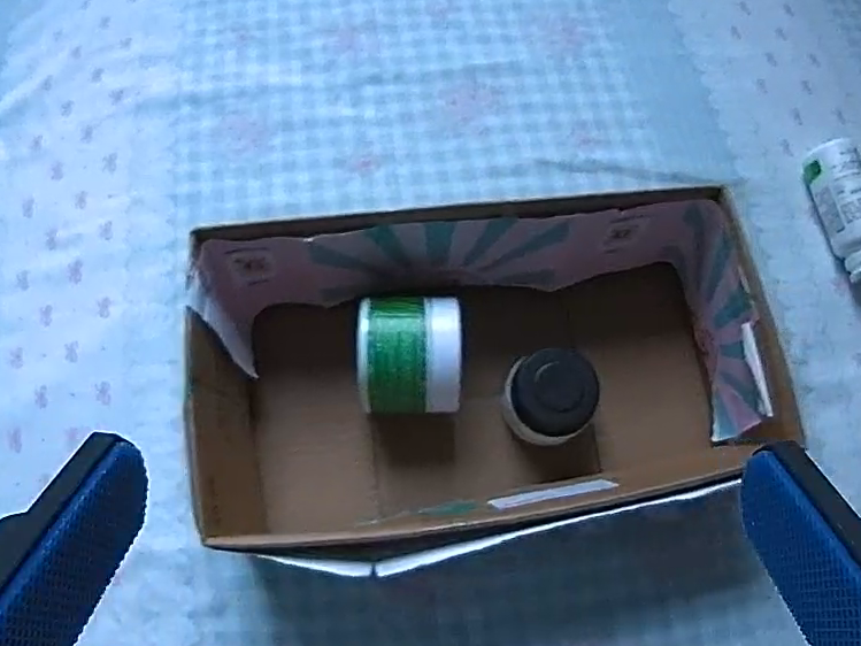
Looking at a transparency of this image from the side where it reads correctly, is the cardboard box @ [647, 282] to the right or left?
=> Right.
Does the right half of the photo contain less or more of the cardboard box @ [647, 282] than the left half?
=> More.
